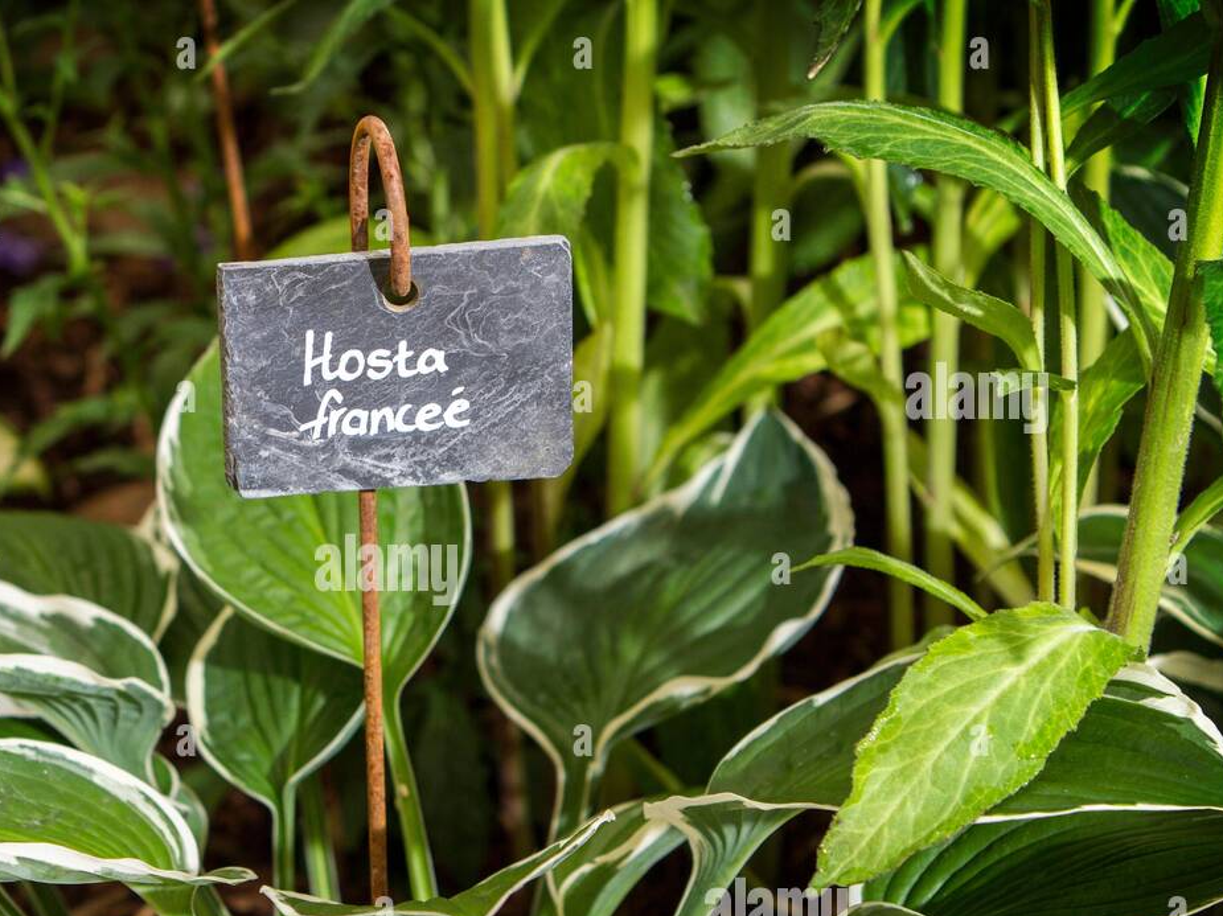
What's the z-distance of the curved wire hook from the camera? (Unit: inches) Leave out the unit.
23.2
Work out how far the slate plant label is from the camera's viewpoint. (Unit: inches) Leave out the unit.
24.0
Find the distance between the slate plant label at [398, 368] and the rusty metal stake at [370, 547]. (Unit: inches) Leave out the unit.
2.2
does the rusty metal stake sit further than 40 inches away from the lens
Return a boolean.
False
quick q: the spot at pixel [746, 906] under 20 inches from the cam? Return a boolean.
False
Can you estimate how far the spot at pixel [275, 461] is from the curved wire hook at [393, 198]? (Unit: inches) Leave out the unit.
3.0
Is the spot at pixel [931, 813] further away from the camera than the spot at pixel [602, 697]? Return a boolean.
False
